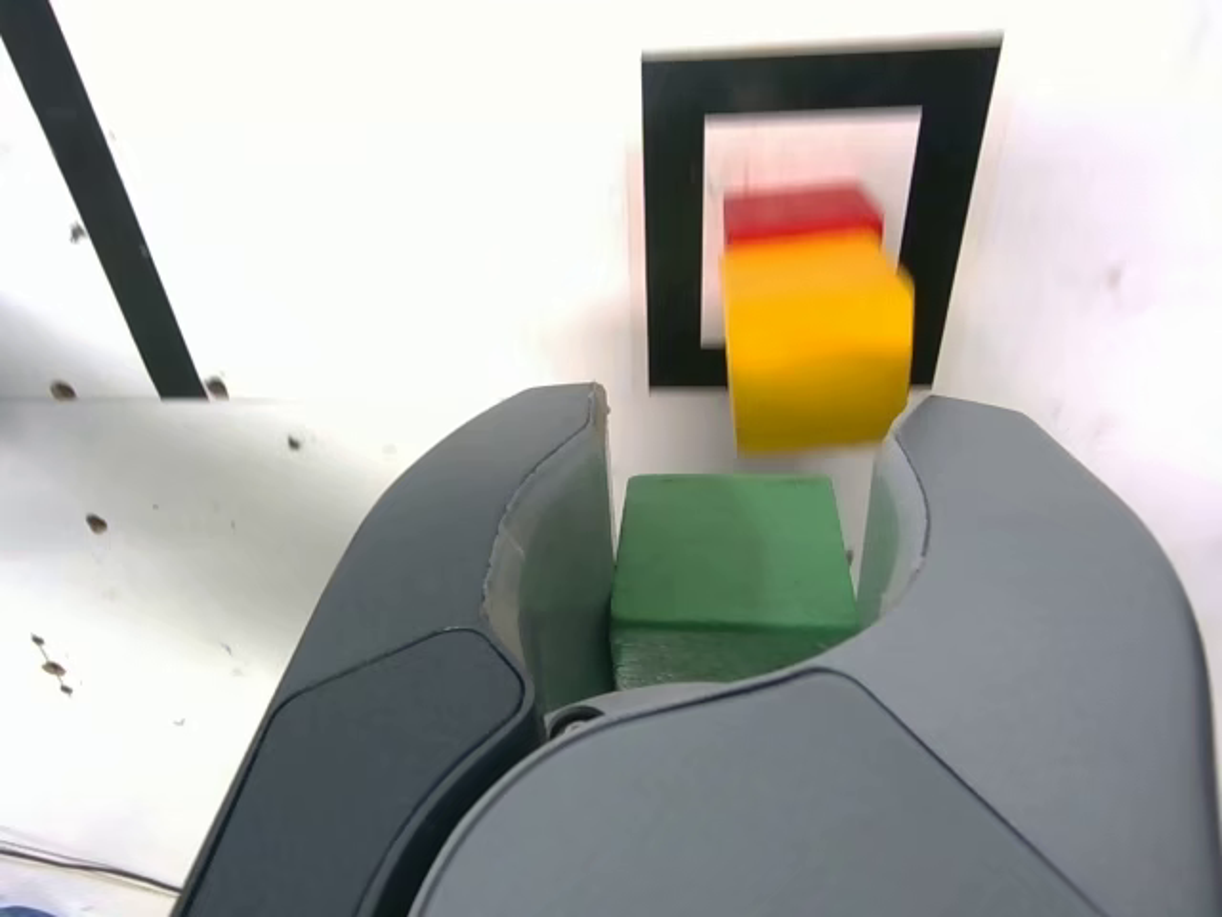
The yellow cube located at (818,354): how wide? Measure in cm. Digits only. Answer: 3.9
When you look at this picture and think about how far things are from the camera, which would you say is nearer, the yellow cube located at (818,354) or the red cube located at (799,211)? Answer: yellow cube
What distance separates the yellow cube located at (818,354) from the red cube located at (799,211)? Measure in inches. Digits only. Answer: 2.3
